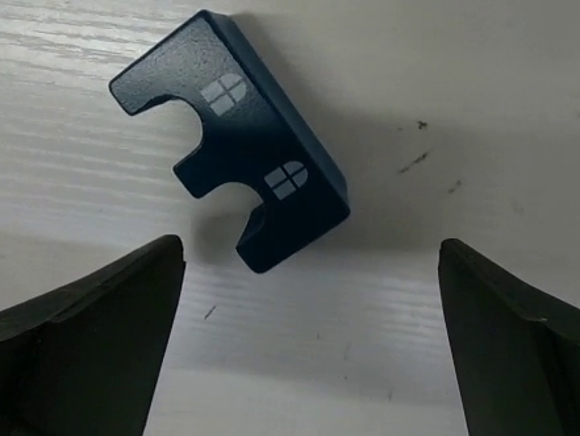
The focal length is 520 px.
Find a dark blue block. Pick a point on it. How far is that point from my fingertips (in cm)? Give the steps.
Where the fingertips would meet: at (308, 248), depth ~ 14.9 cm
Dark blue block: at (259, 145), depth ~ 12.2 cm
Forward = object depth - fingertip depth = 12.2 - 14.9 = -2.7 cm
Right of the fingertips ~ -1.0 cm
Down from the fingertips ~ -2.8 cm
Total distance = sqrt(forward**2 + right**2 + down**2) = sqrt((-2.7)**2 + (-1.0)**2 + (-2.8)**2) = 4.0 cm
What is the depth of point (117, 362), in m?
0.105
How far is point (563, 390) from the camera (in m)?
0.069
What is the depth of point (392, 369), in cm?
17.3
